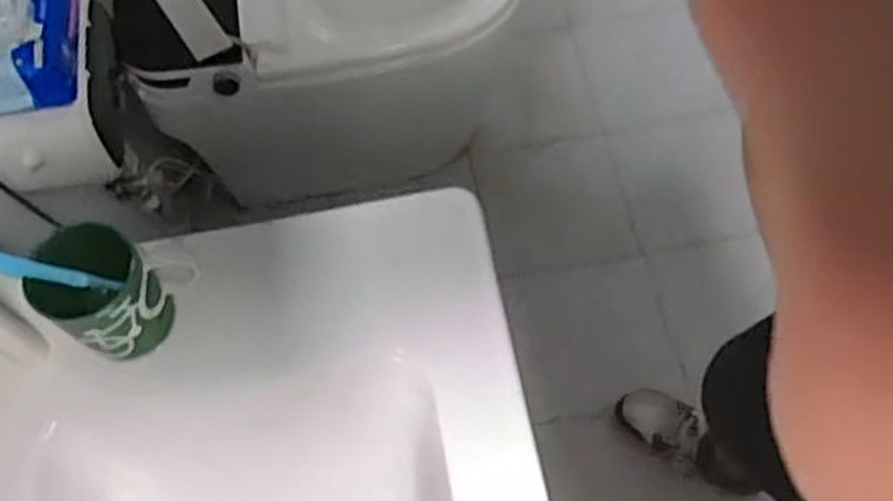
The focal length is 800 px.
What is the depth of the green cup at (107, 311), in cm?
63.5
